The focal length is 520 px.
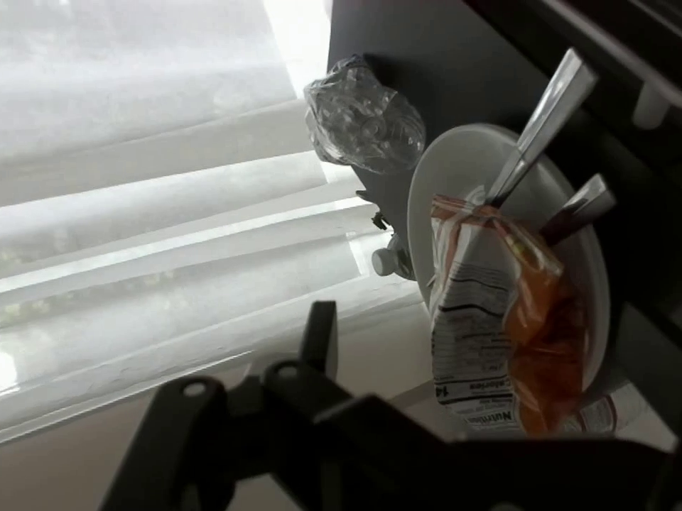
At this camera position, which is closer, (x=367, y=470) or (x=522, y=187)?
(x=367, y=470)

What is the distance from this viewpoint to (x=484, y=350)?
0.886ft

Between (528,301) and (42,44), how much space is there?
75.4 cm

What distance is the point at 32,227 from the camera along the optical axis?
0.71 meters

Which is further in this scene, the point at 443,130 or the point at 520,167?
the point at 443,130

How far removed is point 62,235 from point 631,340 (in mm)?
737

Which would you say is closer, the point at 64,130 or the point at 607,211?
the point at 607,211

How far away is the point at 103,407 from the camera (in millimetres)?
714

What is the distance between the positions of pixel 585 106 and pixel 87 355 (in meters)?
0.70

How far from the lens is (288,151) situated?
832 millimetres

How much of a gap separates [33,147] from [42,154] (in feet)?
0.05

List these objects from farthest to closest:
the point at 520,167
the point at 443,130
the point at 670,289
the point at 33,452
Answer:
the point at 33,452 → the point at 443,130 → the point at 520,167 → the point at 670,289

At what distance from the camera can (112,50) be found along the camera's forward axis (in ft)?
2.49

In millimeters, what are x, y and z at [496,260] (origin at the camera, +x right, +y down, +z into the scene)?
(77, 2, 250)

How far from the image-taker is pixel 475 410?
0.28 metres

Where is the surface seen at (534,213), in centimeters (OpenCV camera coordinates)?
(9.9, -2.1, 25.9)

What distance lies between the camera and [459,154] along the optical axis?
0.31 metres

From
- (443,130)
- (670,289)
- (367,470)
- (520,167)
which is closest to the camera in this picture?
(367,470)

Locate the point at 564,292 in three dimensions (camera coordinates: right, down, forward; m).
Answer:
(0.104, 0.017, 0.234)

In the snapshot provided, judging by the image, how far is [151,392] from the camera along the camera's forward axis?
2.390 feet

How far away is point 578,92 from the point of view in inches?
8.22

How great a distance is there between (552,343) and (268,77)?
71.4 centimetres

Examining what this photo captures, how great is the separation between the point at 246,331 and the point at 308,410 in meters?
0.69
